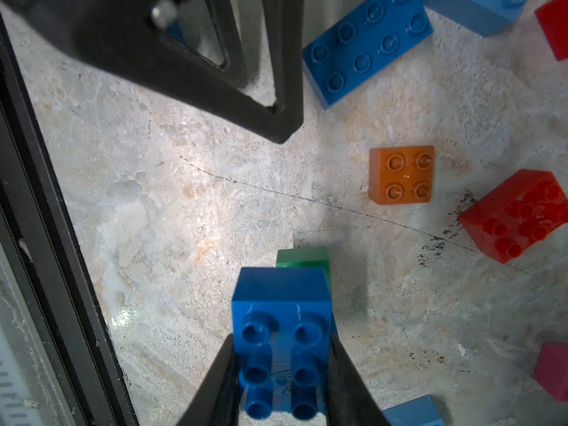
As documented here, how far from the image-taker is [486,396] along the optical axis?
206 mm

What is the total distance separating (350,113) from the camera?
15.5 centimetres

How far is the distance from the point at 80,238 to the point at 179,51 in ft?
0.609

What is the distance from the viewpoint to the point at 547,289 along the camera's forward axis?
0.598 ft

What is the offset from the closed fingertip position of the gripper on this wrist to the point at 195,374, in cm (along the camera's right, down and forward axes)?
(-7.5, 8.1, 11.1)

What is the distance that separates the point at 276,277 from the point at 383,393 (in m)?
0.193

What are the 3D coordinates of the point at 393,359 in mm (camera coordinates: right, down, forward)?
(89, 111, 199)

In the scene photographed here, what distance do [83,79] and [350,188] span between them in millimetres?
191

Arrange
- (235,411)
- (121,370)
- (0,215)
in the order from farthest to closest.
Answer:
1. (121,370)
2. (0,215)
3. (235,411)

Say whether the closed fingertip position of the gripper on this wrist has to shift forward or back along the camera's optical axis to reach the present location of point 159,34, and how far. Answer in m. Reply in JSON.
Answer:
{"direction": "back", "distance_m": 0.041}

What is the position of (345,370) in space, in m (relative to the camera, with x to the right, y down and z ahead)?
(0.019, 0.046, 0.075)

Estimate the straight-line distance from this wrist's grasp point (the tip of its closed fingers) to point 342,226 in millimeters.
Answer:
98

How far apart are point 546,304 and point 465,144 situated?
0.440 ft

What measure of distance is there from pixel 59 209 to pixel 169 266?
90 mm

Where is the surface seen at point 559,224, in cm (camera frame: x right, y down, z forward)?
(16.5, 0.6, 14.9)

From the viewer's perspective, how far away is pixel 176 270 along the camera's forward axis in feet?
0.602

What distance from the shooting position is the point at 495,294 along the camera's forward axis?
0.184m

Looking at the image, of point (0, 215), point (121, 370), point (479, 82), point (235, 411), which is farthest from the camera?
point (121, 370)

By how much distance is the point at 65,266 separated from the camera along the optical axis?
184 millimetres

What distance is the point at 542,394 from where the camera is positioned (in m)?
0.205

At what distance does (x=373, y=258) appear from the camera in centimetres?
17.8

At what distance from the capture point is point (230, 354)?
8.3 cm

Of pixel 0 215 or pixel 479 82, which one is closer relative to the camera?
pixel 479 82

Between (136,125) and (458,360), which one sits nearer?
(136,125)

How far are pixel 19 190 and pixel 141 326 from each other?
0.132 m

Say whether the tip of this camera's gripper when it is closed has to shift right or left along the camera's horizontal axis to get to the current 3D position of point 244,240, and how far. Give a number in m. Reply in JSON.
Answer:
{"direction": "left", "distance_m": 0.027}
